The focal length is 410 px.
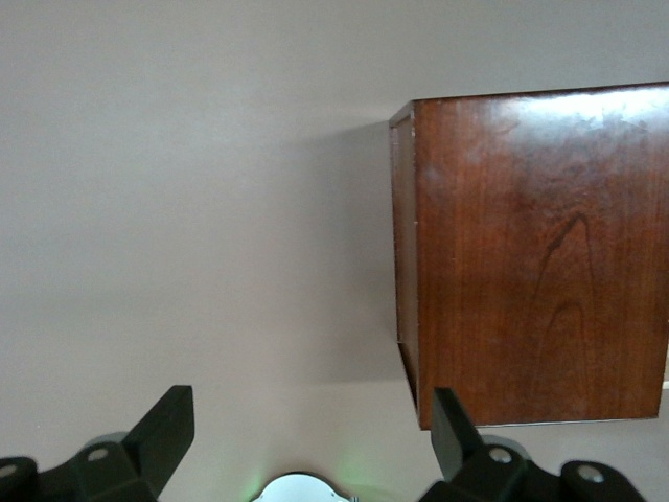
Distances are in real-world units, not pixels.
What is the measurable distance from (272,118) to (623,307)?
48.6 centimetres

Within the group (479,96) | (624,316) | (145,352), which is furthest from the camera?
(145,352)

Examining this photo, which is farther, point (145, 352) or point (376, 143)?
point (145, 352)

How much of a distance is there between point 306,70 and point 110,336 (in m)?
0.52

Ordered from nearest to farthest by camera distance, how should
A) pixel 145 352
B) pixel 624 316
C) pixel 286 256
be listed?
pixel 624 316 → pixel 286 256 → pixel 145 352

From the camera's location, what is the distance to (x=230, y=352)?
0.66m

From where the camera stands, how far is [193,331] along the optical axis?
2.145 feet

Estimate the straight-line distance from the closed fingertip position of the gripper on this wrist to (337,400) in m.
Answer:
0.54

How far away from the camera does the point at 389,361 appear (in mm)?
655

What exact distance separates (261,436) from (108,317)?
1.062 feet

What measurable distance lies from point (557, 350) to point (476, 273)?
0.12 metres

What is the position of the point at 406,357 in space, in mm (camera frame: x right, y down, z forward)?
(90, 133, 531)

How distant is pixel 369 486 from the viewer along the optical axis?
0.71 meters

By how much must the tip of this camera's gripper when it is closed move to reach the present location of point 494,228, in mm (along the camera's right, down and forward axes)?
(162, -88, 226)

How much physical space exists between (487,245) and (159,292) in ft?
1.64

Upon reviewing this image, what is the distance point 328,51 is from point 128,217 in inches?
15.10

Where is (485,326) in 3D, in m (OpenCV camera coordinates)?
(0.151, 0.073, 0.414)

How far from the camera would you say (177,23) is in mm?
551

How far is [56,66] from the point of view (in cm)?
56.8

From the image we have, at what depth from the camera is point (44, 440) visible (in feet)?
2.32

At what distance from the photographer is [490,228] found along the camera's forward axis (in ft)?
1.28

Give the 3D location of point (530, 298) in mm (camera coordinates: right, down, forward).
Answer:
(194, 43, 405)

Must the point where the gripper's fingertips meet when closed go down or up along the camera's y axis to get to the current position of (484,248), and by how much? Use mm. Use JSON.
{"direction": "up", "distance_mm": 69}

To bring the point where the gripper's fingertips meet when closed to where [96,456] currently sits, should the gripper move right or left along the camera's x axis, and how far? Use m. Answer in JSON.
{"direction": "left", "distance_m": 0.054}

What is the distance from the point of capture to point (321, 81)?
1.844ft

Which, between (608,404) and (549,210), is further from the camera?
(608,404)

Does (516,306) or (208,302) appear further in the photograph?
(208,302)
